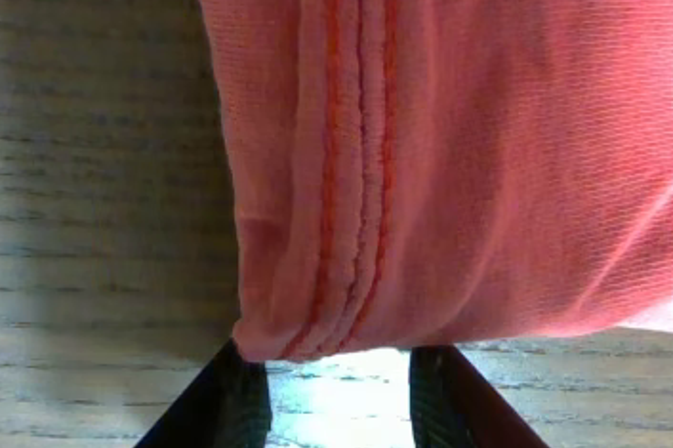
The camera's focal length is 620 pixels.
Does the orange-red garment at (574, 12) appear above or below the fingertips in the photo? The orange-red garment at (574, 12) appears above the fingertips in the photo.
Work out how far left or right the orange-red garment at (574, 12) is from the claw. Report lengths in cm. It comes to 3.2 cm right.
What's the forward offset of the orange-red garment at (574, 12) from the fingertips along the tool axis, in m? Approx. 0.010 m.
